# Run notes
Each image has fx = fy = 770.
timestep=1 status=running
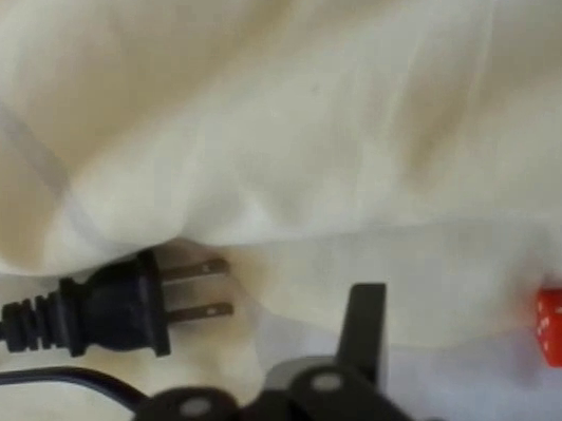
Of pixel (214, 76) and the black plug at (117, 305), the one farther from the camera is the black plug at (117, 305).
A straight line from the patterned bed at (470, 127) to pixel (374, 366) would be two inches long.
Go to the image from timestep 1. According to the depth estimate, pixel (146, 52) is seven inches from the camera.
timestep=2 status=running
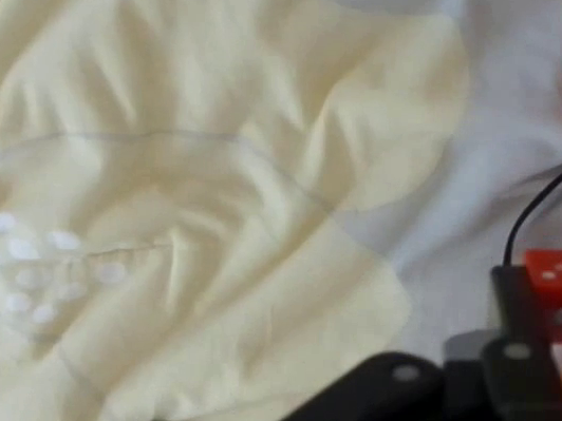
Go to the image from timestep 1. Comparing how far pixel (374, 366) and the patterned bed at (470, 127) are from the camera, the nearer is pixel (374, 366).
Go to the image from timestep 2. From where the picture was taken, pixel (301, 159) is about fourteen inches away.
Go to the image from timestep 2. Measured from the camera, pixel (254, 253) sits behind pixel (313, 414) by eleven inches.
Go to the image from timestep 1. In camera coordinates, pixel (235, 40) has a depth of seven inches.
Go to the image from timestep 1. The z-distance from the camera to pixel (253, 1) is six inches.
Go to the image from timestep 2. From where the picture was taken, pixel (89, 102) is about fourteen inches away.
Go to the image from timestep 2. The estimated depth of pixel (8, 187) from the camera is fifteen inches.
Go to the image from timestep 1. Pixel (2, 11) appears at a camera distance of seven inches.
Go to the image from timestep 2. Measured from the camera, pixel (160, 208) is fifteen inches away.
